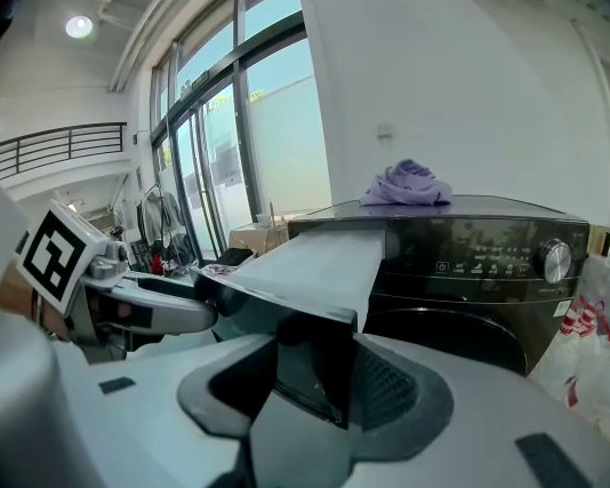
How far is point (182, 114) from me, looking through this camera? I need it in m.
It's 1.95m away.
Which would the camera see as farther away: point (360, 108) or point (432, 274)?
Point (360, 108).
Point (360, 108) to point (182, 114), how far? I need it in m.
roughly 2.67m
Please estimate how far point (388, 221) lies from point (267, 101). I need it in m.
Straight line: 1.84m.
